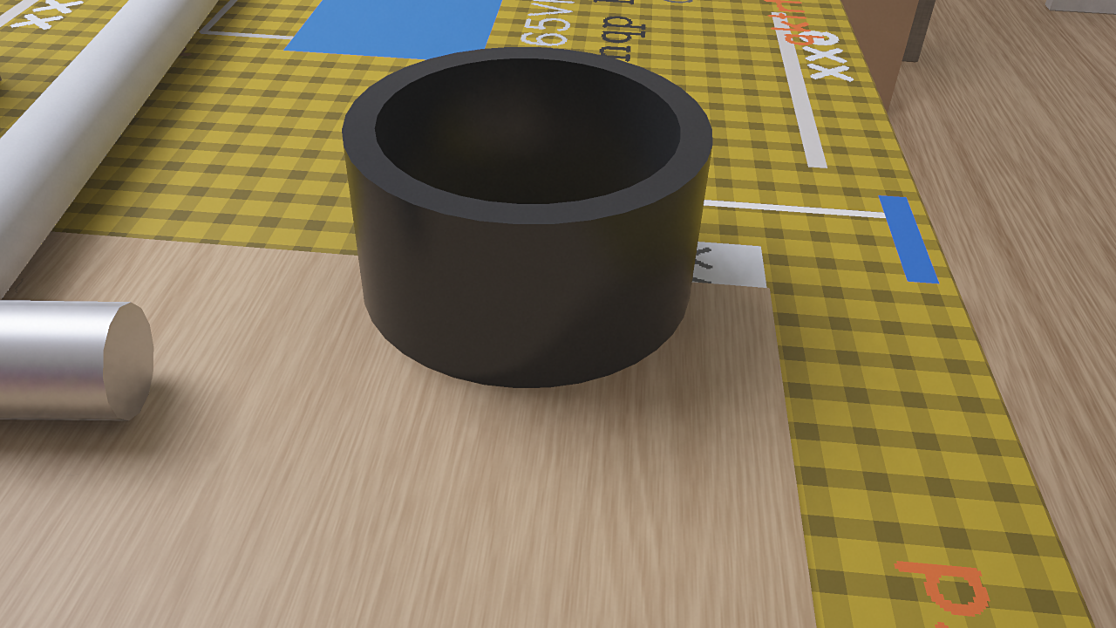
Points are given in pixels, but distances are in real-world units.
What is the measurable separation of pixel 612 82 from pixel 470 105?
0.041 m

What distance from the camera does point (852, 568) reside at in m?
0.189

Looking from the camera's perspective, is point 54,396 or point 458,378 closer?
point 54,396

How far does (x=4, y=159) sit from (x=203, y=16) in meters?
0.145

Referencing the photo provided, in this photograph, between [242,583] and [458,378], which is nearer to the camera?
[242,583]

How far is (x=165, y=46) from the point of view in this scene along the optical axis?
336 millimetres

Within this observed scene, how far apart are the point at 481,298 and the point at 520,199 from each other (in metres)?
0.087

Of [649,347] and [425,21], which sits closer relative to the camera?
[649,347]

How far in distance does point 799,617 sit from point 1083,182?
199.7cm

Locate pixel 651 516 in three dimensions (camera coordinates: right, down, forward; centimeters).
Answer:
(2.0, 4.3, 19.7)

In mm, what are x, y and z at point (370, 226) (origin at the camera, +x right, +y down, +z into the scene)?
(-44, -21, 218)

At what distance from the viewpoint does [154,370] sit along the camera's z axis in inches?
8.95

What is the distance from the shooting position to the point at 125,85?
1.000ft

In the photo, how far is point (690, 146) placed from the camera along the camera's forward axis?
224mm

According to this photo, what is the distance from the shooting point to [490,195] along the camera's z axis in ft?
0.941

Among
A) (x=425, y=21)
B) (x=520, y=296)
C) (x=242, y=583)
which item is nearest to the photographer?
(x=242, y=583)

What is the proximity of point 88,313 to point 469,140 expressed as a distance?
4.54 inches

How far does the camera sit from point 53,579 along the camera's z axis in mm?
181

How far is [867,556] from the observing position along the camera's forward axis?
19.1 centimetres

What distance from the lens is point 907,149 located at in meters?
1.954

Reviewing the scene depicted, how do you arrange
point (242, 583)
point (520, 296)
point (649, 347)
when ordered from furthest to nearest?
1. point (649, 347)
2. point (520, 296)
3. point (242, 583)

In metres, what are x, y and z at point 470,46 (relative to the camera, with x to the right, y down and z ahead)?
(-0.036, -0.111, 0.384)

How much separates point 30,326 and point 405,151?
4.04 inches
